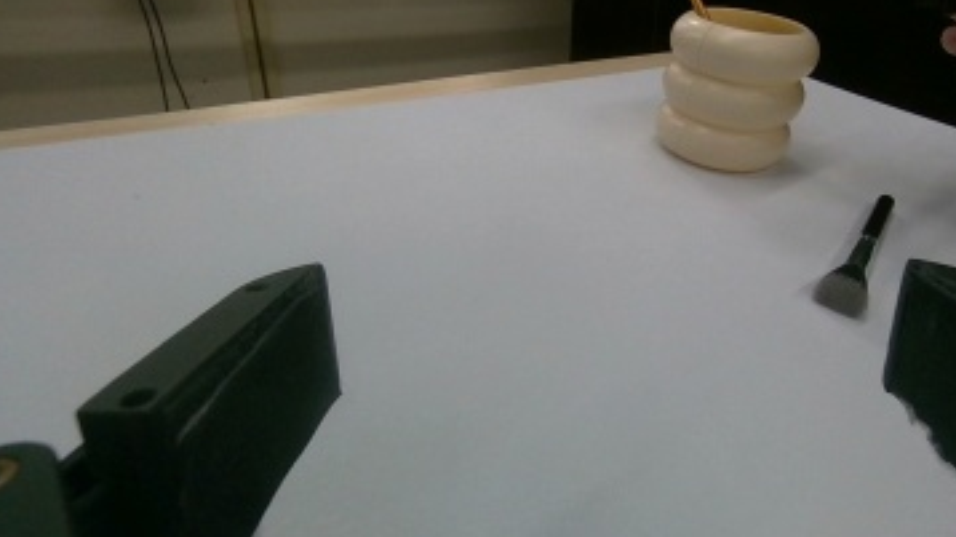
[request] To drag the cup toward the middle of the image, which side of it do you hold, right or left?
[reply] left
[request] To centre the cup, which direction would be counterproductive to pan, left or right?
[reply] left
